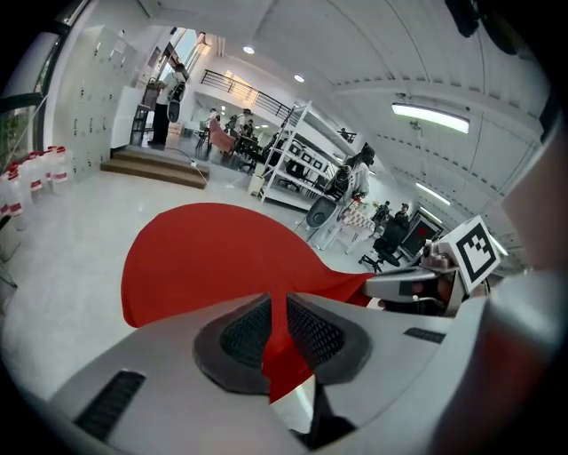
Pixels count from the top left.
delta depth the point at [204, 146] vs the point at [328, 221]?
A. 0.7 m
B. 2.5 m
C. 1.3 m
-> C
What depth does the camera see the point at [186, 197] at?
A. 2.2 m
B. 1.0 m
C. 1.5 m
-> C
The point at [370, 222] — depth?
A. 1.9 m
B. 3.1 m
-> A
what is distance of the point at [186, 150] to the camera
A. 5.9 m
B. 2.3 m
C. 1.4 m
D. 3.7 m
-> B
